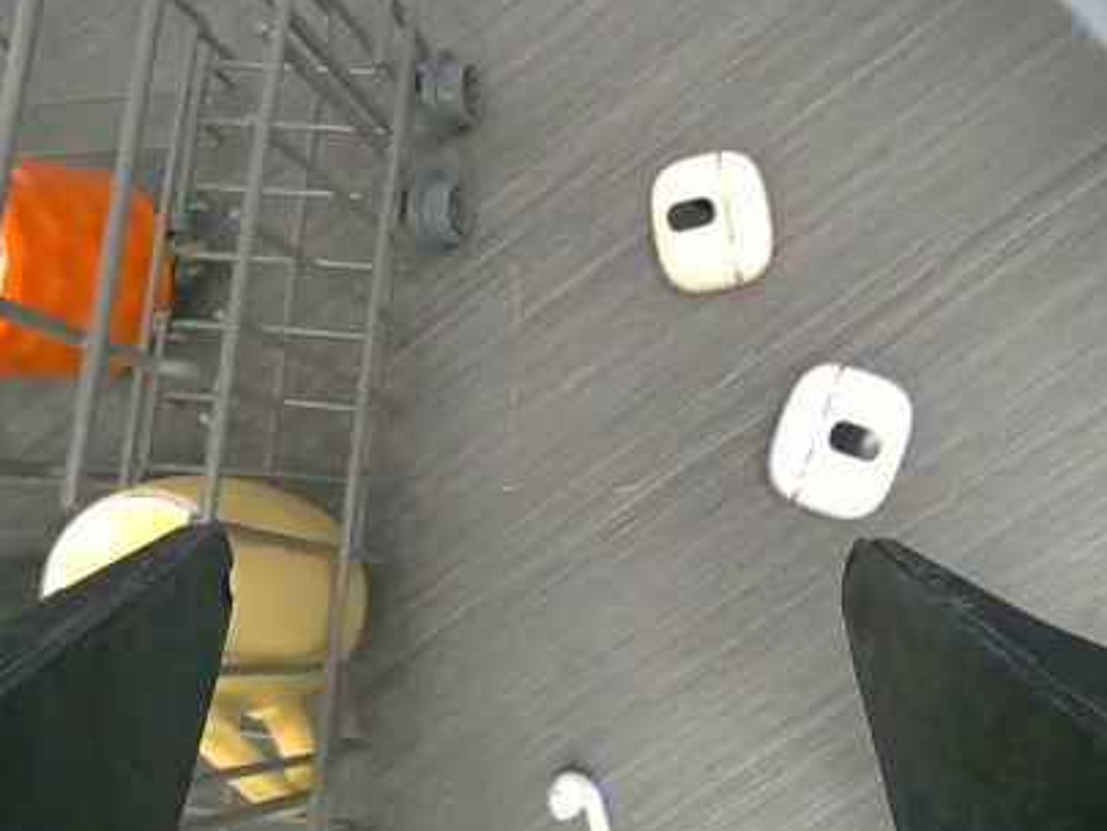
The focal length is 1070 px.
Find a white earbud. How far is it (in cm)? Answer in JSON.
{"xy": [575, 794], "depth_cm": 39.3}
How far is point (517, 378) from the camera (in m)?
0.438
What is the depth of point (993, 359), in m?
0.389
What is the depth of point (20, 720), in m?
0.092
